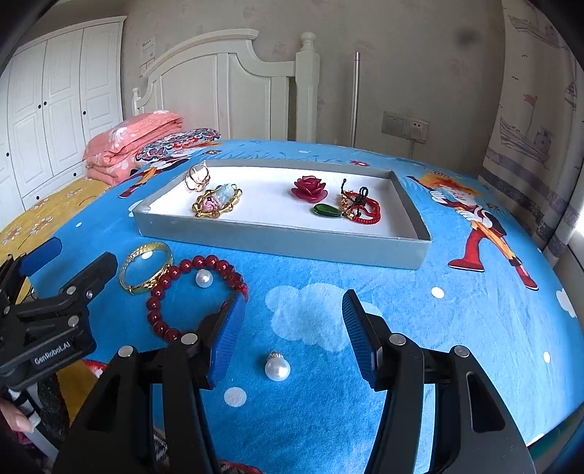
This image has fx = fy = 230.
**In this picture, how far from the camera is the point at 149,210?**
0.22 m

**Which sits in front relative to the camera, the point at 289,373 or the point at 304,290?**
the point at 289,373

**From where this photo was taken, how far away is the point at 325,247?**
0.18 m

